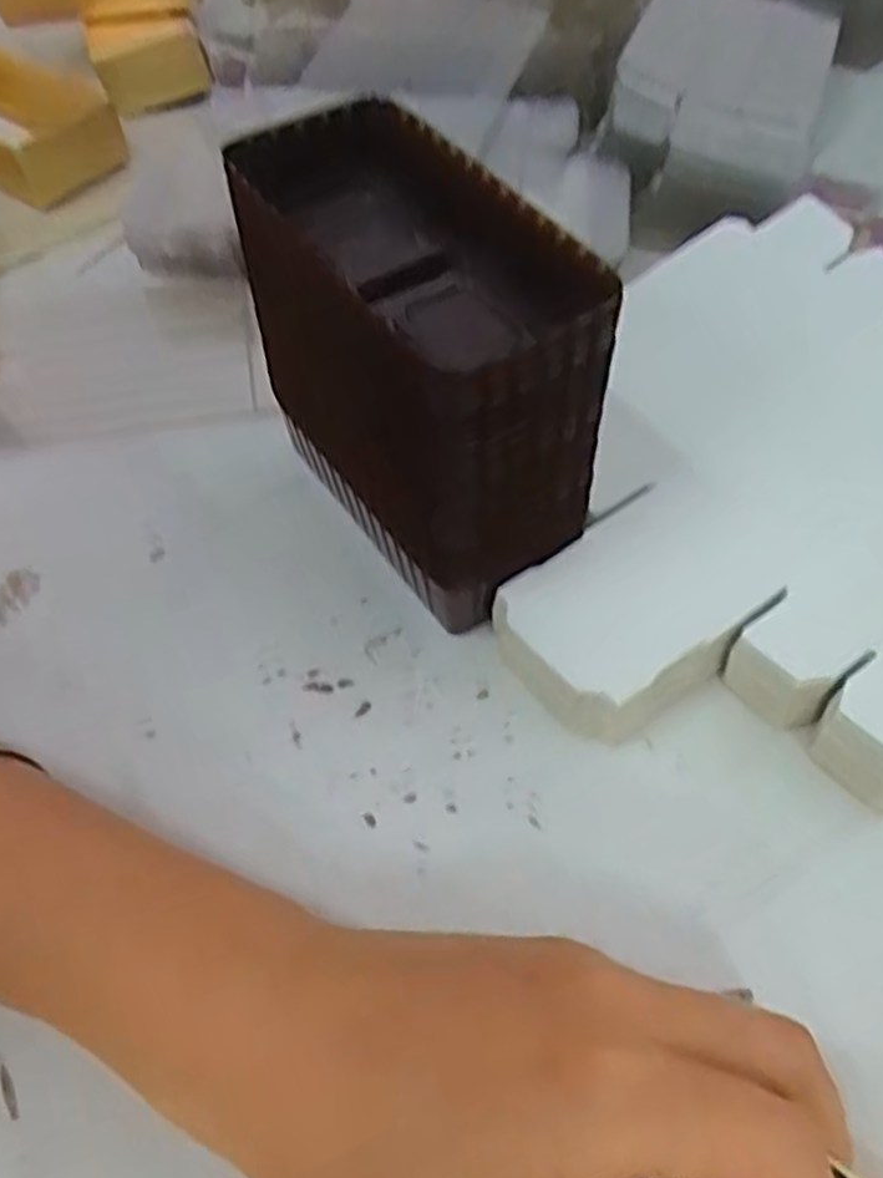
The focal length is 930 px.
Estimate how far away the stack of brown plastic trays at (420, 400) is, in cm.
28.3
